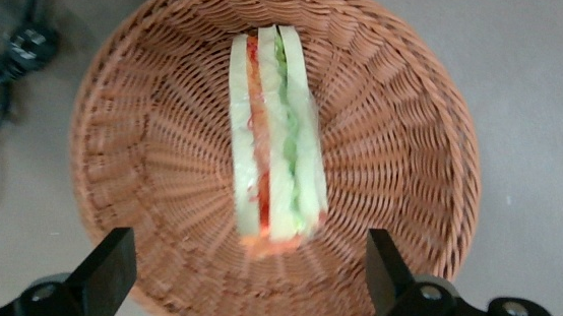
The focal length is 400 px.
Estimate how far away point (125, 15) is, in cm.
32.3
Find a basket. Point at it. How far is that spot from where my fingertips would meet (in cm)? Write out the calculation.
Where the fingertips would meet: at (254, 234), depth ≈ 16.3 cm
Basket: at (153, 123), depth ≈ 32.5 cm
Ahead = object depth − fingertip depth = 32.5 − 16.3 = 16.2 cm
Right of the fingertips ≈ -9.5 cm
Down from the fingertips ≈ -4.0 cm
Distance = √(ahead² + right² + down²) = √(16.2² + (-9.5)² + (-4.0)²) = 19.2 cm
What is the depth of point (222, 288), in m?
0.33
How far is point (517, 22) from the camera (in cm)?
27.9
